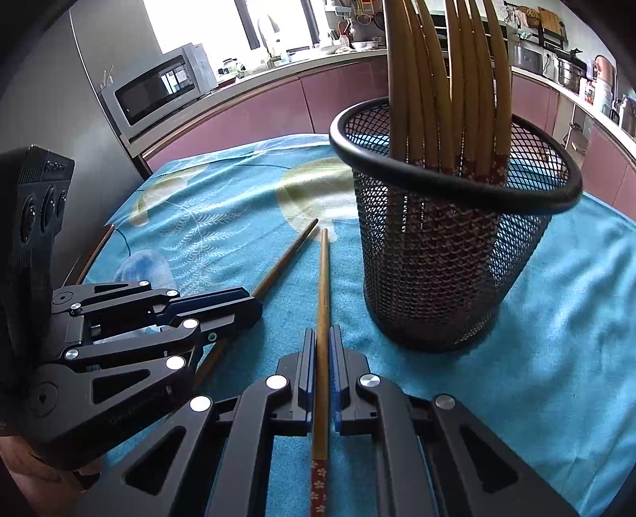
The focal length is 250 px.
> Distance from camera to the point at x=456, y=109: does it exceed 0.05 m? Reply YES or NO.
YES.
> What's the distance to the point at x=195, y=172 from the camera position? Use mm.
Roughly 323 mm from the viewpoint.
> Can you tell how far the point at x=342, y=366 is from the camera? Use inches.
Its depth is about 3.5 in.
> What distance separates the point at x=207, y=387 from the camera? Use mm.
It's about 125 mm away.
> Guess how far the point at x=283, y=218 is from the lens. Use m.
The camera is 0.201 m from the point at x=283, y=218.
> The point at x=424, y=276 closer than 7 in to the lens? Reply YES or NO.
YES.
